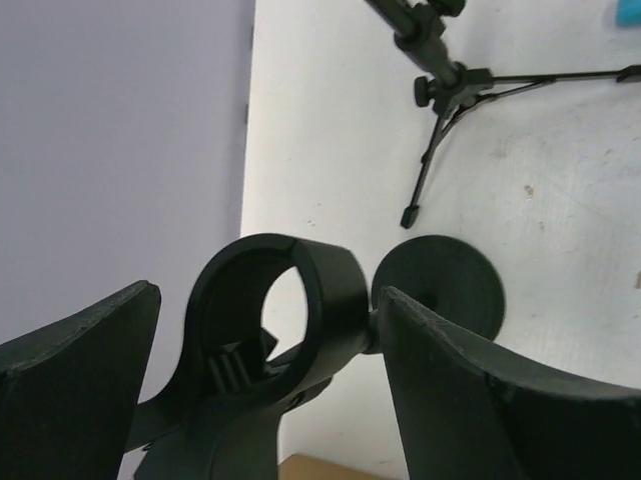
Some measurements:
I'd like to know which is nearer the camera: the spot at pixel 411,147 or the spot at pixel 91,184.
spot at pixel 91,184
How far are the spot at pixel 609,292 and the spot at pixel 311,54 from each other? Measure in millimetres.
326
Give me the depth of the spot at pixel 533,279. Measure in millimetres.
346
The spot at pixel 311,54 is less than 300 millimetres from camera, true? Return a boolean.
false
What's the z-distance of the spot at pixel 558,92 from the camera? Measure in millimetres.
334
the depth at the spot at pixel 162,213? Measure in millimetres.
405
Tell me how far into the scene the spot at pixel 609,292 sits, measured from the camera. Measure in millimetres.
323
